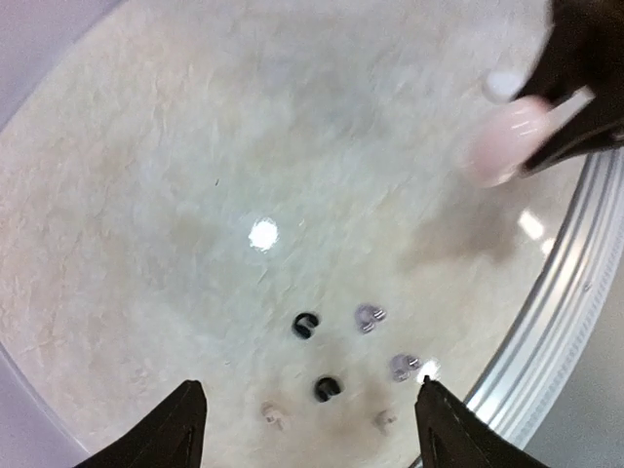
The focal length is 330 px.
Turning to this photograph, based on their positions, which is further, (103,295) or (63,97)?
(63,97)

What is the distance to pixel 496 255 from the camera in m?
0.342

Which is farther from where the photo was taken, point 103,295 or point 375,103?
point 375,103

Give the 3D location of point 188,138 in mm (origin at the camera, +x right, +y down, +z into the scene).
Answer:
(-133, -100, 343)

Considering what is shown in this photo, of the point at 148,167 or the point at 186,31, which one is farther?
the point at 186,31

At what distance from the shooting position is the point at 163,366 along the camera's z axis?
302mm

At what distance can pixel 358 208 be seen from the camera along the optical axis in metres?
0.341

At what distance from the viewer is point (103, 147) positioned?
1.102ft

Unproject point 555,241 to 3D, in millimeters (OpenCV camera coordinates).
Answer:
(319, 15, 350)

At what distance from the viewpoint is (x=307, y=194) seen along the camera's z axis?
34.0 centimetres

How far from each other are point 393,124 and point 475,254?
0.175 meters

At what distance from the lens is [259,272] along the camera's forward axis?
0.324 meters

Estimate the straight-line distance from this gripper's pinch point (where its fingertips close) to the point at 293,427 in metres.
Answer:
0.256

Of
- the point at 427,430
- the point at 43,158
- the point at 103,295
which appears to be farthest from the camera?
the point at 43,158

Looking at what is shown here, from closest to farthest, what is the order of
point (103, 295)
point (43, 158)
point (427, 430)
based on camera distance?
point (427, 430) → point (103, 295) → point (43, 158)

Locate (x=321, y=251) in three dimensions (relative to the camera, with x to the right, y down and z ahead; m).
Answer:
(0.012, 0.021, 0.331)

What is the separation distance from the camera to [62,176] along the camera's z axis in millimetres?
327

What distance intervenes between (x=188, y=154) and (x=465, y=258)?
12.76 inches

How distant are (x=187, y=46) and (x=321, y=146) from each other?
0.736ft

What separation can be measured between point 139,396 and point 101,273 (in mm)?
139

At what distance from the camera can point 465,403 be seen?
12.29 inches

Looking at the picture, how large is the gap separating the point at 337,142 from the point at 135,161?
0.229 meters

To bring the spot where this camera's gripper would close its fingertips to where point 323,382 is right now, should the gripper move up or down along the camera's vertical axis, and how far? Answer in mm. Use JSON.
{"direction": "down", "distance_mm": 99}

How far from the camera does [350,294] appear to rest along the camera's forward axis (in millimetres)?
325

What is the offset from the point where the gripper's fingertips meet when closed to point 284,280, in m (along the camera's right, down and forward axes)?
(-0.025, -0.003, 0.232)

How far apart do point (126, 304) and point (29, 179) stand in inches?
8.79

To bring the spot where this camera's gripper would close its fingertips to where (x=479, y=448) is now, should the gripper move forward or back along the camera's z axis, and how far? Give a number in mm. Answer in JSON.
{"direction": "back", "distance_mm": 38}
